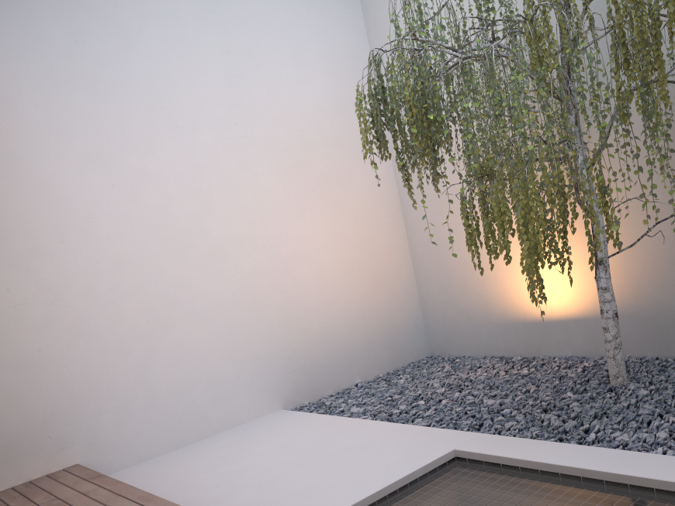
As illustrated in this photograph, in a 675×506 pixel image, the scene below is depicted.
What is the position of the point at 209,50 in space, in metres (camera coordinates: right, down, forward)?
(-0.87, -1.40, 5.06)

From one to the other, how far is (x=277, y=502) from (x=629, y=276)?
8.32 feet

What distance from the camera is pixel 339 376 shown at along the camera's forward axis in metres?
5.33

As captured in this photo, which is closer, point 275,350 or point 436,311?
point 275,350

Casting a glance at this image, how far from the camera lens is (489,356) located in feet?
17.1

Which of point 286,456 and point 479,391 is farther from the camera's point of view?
point 479,391

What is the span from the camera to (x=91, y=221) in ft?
14.9

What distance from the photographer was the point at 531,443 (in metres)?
2.93

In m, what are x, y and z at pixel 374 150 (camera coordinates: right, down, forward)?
(0.30, -0.87, 5.74)

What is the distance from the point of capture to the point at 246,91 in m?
5.18

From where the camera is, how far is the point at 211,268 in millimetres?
4888

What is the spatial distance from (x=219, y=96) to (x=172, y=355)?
6.00ft

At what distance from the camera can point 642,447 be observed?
102 inches

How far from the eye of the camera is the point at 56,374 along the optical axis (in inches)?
170

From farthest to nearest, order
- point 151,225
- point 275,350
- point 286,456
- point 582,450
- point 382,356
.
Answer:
point 382,356 → point 275,350 → point 151,225 → point 286,456 → point 582,450

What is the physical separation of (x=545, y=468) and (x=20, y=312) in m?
3.14

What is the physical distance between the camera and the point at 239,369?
4.91 m

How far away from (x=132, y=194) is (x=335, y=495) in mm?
2565

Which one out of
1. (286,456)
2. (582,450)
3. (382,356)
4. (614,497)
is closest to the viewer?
(614,497)

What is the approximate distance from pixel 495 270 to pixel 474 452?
2.22 meters

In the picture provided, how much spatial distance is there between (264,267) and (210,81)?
1.34 metres

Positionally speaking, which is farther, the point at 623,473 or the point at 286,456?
the point at 286,456

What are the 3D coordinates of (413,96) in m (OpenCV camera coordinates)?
(0.34, -0.74, 3.18)
